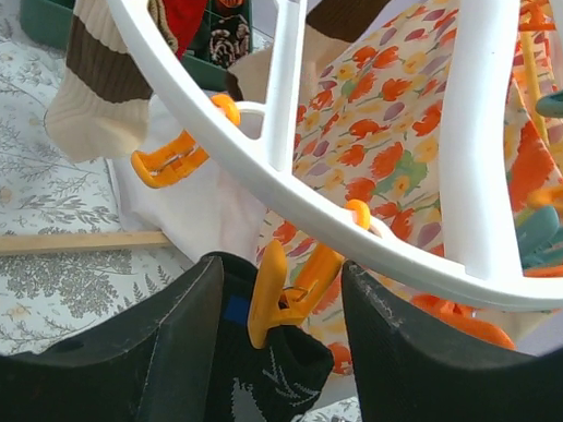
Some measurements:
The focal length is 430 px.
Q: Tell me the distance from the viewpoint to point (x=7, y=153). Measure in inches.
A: Roughly 19.0 in from the viewpoint.
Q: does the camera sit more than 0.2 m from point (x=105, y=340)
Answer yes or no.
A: No
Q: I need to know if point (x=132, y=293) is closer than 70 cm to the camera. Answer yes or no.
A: Yes
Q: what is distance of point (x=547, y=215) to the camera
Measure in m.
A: 0.208 m.
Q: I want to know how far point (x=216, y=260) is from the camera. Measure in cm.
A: Roughly 14.6 cm.
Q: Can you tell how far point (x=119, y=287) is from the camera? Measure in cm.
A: Looks like 50.3 cm.
